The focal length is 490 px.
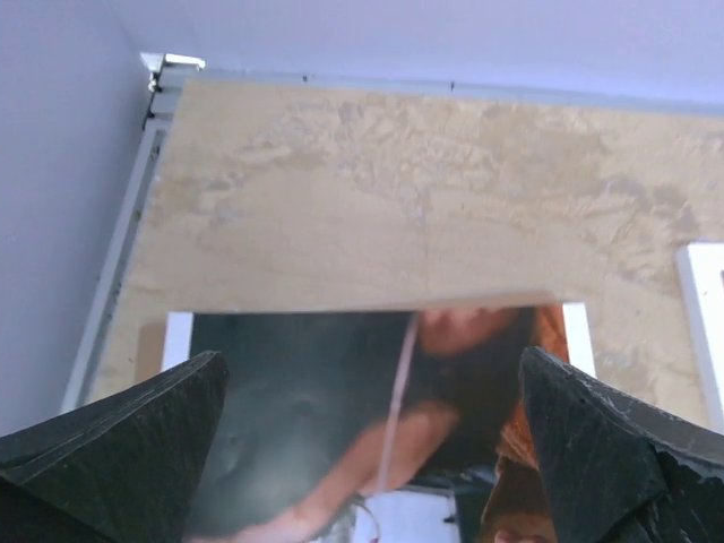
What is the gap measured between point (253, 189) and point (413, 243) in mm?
137

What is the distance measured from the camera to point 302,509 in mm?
308

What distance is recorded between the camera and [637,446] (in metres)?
0.075

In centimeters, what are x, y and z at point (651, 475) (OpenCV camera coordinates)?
(4.5, 3.1, 7.1)

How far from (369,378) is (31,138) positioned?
11.23 inches

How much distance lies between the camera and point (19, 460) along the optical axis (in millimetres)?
71

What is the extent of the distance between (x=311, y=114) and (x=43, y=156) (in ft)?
0.661

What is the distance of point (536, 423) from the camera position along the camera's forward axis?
0.419 ft

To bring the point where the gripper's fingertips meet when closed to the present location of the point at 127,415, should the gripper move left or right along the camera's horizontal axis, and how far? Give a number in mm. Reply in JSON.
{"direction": "left", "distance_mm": 48}

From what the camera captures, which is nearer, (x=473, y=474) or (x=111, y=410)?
(x=111, y=410)

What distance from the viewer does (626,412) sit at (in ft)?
0.290

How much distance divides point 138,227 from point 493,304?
0.942ft

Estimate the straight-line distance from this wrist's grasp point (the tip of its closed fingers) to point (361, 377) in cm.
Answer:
19.3

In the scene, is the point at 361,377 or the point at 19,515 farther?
the point at 361,377

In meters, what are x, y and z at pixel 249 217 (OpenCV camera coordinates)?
(-0.088, -0.042, 0.392)

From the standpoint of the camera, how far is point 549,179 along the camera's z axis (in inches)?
15.44

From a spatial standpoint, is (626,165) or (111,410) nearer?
(111,410)

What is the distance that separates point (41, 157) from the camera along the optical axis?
14.10 inches

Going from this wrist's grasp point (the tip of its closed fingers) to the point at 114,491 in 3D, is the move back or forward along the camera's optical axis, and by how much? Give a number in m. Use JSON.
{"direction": "back", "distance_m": 0.057}

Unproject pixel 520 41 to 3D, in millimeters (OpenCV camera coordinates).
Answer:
(133, -192, 396)

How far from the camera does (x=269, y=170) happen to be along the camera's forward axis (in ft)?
1.336

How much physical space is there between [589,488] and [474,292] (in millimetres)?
269

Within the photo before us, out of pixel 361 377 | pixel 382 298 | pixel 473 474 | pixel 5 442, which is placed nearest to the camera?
pixel 5 442

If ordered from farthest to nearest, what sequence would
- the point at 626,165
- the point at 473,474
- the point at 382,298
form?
the point at 626,165, the point at 382,298, the point at 473,474

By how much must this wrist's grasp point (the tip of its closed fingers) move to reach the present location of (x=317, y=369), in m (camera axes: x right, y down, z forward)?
(-0.034, 0.041, 0.192)

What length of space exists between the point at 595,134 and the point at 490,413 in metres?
0.258

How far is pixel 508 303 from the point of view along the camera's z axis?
0.355 meters
